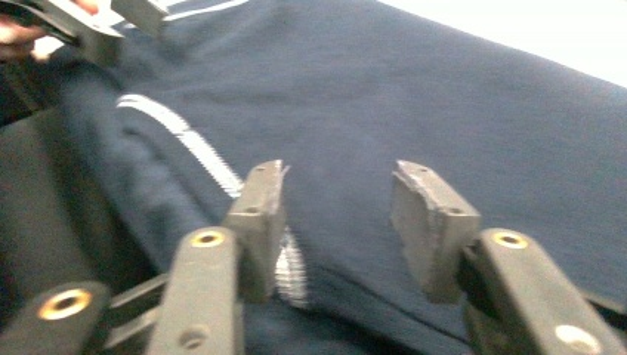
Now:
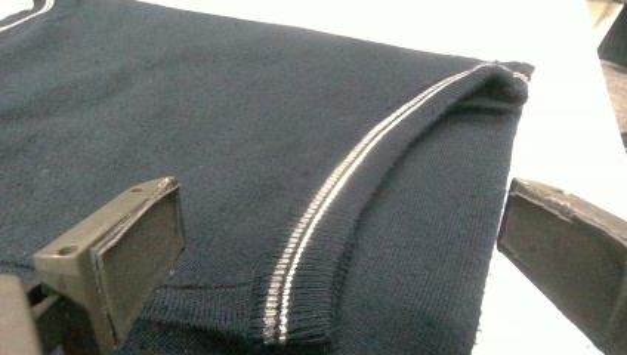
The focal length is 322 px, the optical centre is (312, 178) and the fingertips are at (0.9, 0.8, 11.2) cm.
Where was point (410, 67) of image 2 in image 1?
out of view
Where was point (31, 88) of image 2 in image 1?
[283, 73]
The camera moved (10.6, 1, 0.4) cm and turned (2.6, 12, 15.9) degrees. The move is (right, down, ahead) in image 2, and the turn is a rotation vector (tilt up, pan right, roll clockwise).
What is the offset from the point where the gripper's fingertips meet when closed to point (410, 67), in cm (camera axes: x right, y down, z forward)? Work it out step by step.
In image 1: out of view, so can't triangulate
Depth ≈ 23.2 cm
Right of the camera = (x − centre x) × depth ÷ focal length = (410 − 312) × 23.2 ÷ 322 = 7.1 cm
Down from the camera = (y − centre y) × depth ÷ focal length = (67 − 178) × 23.2 ÷ 322 = -8.0 cm
Offset = (right, down, depth) − fingertips = (7.1, -8.0, 23.2) − (0.9, 0.8, 11.2) = (6.2, -8.8, 12.0) cm
Is that point where the fingertips would close? no
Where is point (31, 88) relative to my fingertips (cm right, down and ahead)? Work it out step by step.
In image 1: (283, 73)
Lens distortion: small
Without the rotation = (283, 73) rotated by (-2.6, -12, -15.9) degrees = (187, 106)
Parallax in x = 187 − 31 = 156 px
Pixels from centre = 187 − 312 = -125 px
Depth = (focal length × move right − pixels from centre × move ahead) ÷ parallax = (322 × 10.6 − (-125) × 0.4) ÷ 156 = (3413.2 − (-50)) ÷ 156 = 3463.2 ÷ 156 = 22.2 cm
Right of the camera ≈ -19.5 cm
Down from the camera ≈ -6.3 cm
Offset = (right, down, depth) − fingertips = (-19.5, -6.3, 22.2) − (0.9, 0.8, 11.2) = (-20.4, -7.1, 11.0) cm
Is that point where the fingertips would close? no
